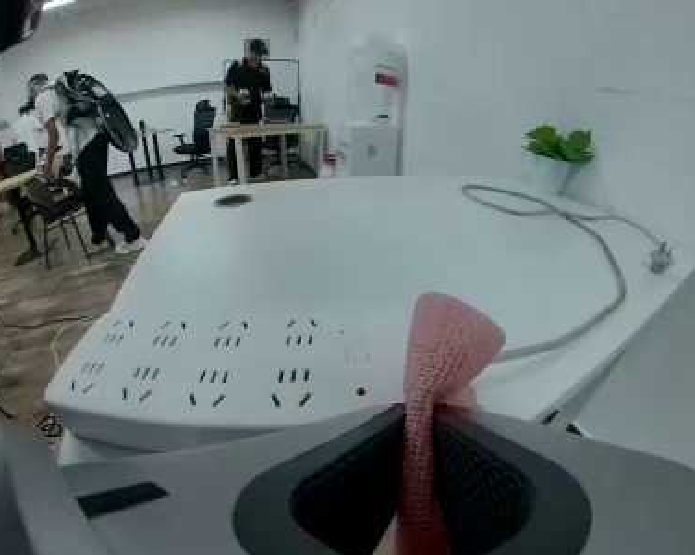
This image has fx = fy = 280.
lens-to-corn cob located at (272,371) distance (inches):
No corn cob in view
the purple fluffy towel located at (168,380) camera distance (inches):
Not found
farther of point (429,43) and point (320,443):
point (429,43)
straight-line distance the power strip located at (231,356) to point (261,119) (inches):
147
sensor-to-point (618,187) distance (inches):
18
